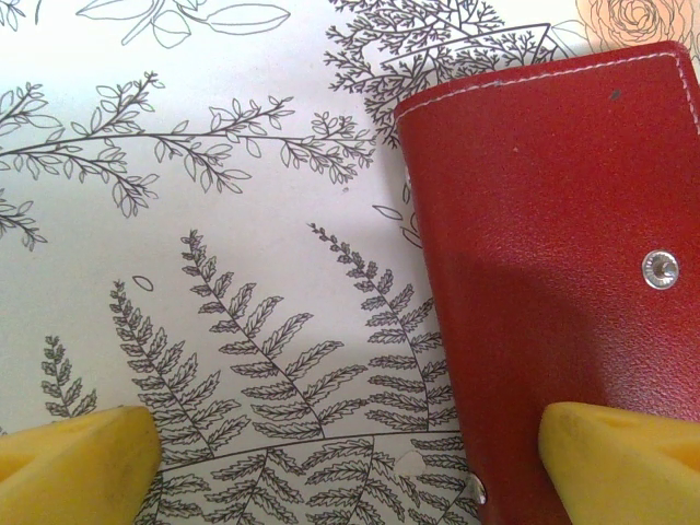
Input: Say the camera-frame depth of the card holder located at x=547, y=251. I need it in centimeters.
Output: Approximately 9 centimeters.
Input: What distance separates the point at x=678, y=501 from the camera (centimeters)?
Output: Approximately 6 centimeters.
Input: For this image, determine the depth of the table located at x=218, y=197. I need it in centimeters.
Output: Approximately 10 centimeters.
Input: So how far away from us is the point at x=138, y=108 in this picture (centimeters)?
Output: Approximately 10 centimeters.
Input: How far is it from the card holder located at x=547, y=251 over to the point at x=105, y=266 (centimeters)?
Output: Approximately 10 centimeters.
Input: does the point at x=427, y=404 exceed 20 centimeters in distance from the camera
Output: No.
